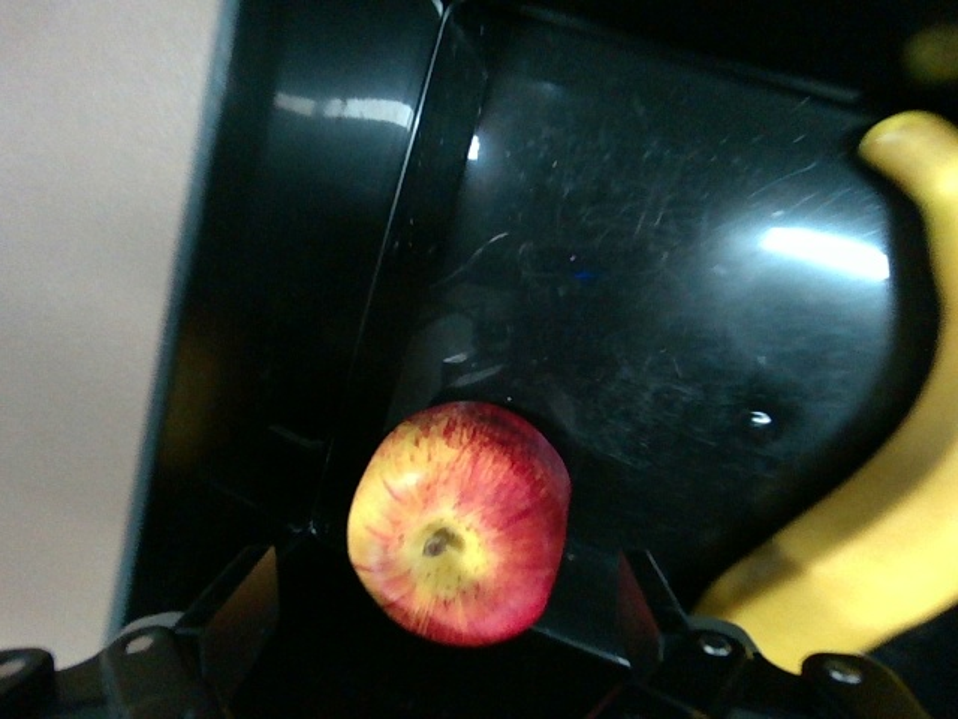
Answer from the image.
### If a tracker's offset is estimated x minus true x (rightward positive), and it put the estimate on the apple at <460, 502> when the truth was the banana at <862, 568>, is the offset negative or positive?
negative

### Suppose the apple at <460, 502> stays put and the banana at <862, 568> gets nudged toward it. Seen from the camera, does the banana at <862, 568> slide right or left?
left

